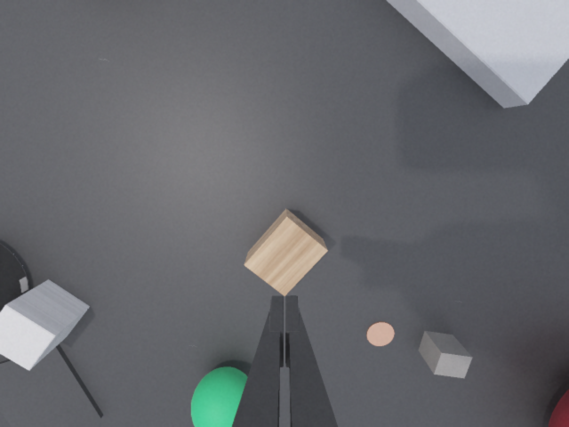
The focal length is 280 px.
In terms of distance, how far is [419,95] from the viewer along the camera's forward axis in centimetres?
21.2

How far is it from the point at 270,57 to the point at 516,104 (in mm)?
177

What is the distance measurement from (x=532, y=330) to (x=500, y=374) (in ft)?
0.173

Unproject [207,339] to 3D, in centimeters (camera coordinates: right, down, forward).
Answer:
(-7.1, 11.6, 26.1)

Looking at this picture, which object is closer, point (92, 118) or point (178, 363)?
point (92, 118)

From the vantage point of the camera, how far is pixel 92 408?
0.900 ft

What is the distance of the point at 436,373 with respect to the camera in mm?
238

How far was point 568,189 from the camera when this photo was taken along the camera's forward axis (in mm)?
230

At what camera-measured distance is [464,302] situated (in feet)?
0.834

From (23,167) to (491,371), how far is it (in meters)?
0.446

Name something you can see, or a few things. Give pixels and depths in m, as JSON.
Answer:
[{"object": "tile", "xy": [45, 394], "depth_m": 0.270}, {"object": "ball", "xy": [218, 398], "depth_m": 0.225}, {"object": "cube", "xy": [37, 323], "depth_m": 0.212}, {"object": "coin", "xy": [380, 334], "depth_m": 0.259}, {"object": "block", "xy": [285, 253], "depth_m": 0.213}]

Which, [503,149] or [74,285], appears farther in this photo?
[74,285]

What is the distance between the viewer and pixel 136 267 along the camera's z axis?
243mm

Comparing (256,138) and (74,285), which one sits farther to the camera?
(74,285)

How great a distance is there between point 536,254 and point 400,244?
118 mm

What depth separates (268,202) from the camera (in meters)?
0.230

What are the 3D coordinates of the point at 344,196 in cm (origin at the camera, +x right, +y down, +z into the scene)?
(4.8, -1.4, 23.0)

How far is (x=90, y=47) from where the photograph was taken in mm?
202
